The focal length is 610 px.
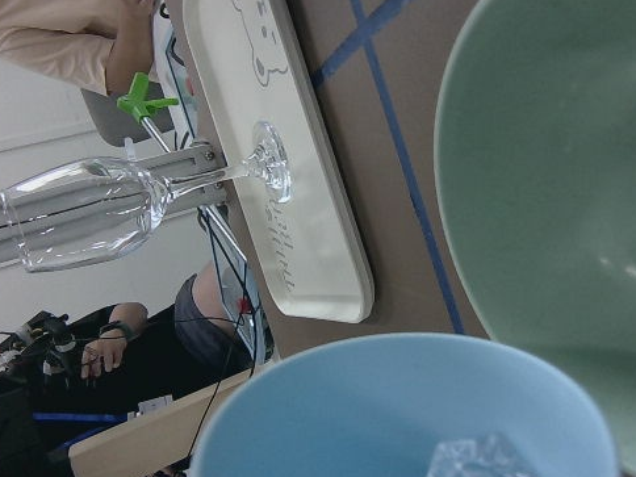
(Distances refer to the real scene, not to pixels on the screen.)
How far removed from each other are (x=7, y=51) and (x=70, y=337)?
64.5 centimetres

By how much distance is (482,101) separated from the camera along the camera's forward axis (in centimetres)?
17.8

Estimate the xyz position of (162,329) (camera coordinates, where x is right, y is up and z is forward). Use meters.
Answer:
(-0.403, -0.235, 1.627)

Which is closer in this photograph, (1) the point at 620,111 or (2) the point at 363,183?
(1) the point at 620,111

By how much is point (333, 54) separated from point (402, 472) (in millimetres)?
251

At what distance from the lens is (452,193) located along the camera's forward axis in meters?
0.195

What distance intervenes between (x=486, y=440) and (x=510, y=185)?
0.079 meters

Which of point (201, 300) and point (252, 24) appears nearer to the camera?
point (252, 24)

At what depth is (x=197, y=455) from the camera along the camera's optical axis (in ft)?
0.522

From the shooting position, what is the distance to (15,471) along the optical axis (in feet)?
3.744

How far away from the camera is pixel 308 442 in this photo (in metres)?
0.183

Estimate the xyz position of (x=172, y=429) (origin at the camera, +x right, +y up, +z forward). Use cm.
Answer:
(-28.5, -37.6, 124.1)

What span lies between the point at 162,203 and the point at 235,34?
0.152 metres

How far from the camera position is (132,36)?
51.34 inches

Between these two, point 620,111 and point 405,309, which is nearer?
point 620,111

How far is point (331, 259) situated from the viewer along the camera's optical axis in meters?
0.459

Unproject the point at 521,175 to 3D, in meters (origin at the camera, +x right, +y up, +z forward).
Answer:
(0.066, 0.020, 0.194)

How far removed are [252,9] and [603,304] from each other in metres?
0.350

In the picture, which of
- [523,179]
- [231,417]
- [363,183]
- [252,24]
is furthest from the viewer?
[252,24]

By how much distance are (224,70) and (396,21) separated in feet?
0.975

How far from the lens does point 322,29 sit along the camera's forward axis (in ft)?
1.192

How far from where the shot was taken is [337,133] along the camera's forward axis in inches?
15.30

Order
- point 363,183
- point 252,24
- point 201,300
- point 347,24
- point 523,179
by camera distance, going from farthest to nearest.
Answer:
1. point 201,300
2. point 252,24
3. point 363,183
4. point 347,24
5. point 523,179
